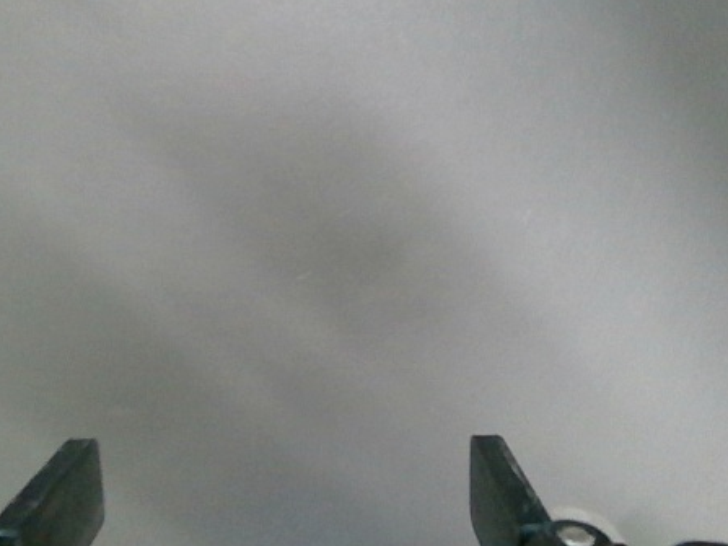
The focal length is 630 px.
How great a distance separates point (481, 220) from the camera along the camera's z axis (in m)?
0.377

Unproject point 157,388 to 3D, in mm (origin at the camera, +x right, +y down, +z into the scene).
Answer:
(-139, 77, 419)

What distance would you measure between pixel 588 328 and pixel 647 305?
38 millimetres

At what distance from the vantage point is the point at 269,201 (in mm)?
366

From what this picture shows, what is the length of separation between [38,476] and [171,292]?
267 mm

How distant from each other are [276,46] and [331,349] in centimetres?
19.1

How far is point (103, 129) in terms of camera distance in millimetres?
344

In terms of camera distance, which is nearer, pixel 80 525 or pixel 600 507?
pixel 80 525

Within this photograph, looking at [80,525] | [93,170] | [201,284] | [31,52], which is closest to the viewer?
[80,525]

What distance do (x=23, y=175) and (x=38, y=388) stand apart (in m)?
0.150

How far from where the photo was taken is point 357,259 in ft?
1.263

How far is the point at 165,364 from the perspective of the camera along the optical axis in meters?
0.411

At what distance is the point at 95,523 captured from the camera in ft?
0.485

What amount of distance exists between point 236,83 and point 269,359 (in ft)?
0.579

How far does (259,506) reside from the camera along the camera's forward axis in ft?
1.528

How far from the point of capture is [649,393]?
437 mm

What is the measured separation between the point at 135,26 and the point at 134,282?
0.500 feet

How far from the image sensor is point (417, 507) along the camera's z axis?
1.550 ft

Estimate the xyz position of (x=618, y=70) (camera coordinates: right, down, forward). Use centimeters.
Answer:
(13.7, -11.0, 34.3)

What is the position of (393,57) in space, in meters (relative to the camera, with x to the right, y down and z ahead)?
(0.016, -0.116, 0.335)

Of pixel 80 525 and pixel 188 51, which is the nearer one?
pixel 80 525

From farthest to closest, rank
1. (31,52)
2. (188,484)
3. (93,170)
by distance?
(188,484)
(93,170)
(31,52)

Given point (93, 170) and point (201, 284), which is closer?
point (93, 170)
